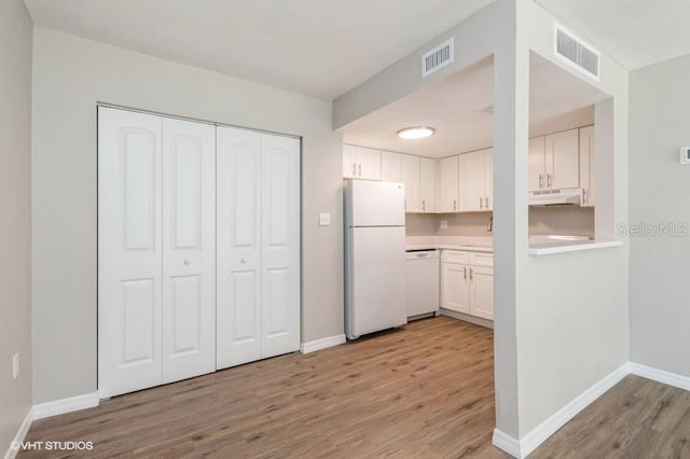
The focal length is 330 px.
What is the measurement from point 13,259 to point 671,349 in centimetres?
440

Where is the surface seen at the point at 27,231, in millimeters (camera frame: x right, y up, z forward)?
(-1938, -10, 2018)

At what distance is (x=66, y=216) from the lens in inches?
86.7

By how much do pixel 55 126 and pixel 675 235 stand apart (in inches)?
176

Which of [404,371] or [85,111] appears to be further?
[404,371]

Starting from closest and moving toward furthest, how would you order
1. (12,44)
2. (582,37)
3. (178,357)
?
(12,44) → (582,37) → (178,357)

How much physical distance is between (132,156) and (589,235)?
4.50 m

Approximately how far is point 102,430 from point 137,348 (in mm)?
573

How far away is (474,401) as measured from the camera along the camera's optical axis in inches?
89.6

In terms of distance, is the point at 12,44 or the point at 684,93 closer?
the point at 12,44

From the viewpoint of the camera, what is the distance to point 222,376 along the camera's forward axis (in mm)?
2715

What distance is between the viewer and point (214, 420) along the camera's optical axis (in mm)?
2090

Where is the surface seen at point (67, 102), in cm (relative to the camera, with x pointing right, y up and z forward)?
(-186, 85, 222)

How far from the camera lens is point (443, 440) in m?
1.87

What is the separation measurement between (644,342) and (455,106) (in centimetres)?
245

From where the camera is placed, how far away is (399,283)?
3.88 meters

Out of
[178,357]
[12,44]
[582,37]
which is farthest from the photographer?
[178,357]

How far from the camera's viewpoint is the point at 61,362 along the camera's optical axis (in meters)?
2.18

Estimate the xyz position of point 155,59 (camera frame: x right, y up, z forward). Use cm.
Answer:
(-145, 130, 253)

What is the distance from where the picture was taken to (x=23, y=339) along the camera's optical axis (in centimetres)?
193

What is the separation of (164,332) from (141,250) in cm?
66

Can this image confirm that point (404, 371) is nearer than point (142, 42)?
No

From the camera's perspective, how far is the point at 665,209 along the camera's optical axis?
253 centimetres
